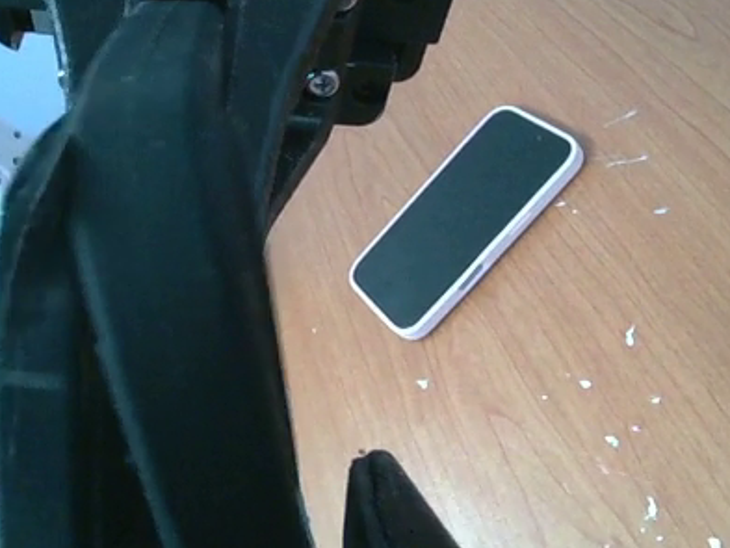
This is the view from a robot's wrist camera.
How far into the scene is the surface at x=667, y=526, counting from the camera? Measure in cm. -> 32.8 cm
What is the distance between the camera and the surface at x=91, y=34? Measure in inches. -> 3.8 in
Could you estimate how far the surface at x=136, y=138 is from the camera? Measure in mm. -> 54 mm
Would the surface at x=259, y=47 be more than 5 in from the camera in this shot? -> No
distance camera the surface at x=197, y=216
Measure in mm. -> 53 mm
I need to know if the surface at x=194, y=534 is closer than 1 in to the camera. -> No
